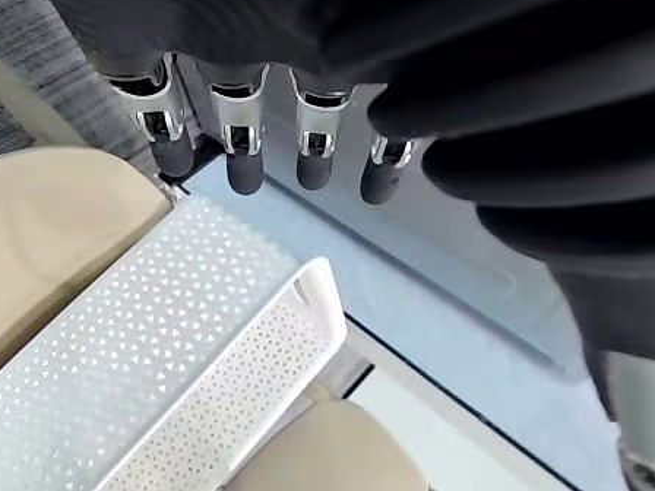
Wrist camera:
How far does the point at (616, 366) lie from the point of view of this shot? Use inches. 3 in
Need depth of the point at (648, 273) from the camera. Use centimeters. 6 cm
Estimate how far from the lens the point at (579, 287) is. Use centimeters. 8 cm
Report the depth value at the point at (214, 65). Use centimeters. 9 cm
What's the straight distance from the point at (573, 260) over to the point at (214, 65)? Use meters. 0.08 m
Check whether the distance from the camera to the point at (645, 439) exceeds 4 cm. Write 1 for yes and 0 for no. 1
